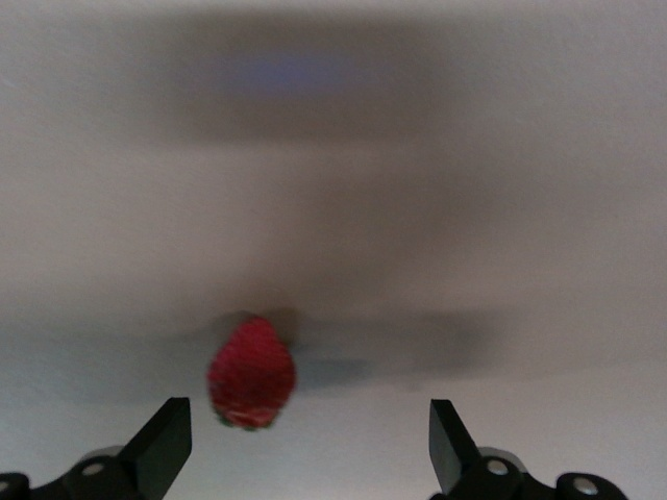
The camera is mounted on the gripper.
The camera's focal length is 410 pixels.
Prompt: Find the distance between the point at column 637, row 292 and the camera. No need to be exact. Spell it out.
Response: six inches

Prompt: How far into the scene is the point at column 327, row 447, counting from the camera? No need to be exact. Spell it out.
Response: eight inches

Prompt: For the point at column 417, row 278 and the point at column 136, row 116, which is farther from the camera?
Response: the point at column 417, row 278

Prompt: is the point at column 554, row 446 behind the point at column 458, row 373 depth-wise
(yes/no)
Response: yes

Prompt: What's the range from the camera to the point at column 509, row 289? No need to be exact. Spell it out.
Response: six inches

